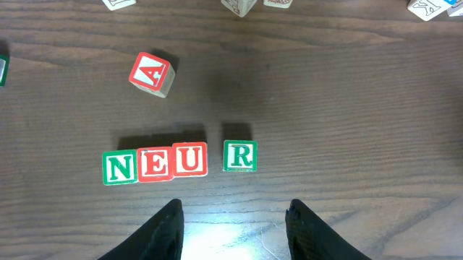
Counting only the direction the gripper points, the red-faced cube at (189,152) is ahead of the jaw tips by 108 millimeters.
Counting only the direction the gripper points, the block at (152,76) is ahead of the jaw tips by 140 millimeters.
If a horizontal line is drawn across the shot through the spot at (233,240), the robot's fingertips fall above it.
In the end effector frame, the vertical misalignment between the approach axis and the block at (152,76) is 22 millimeters up.
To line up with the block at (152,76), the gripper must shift left.
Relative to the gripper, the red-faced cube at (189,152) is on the left.
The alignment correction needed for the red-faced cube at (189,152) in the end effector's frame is 39 millimeters left and 37 millimeters down.
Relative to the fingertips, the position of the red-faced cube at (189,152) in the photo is higher.
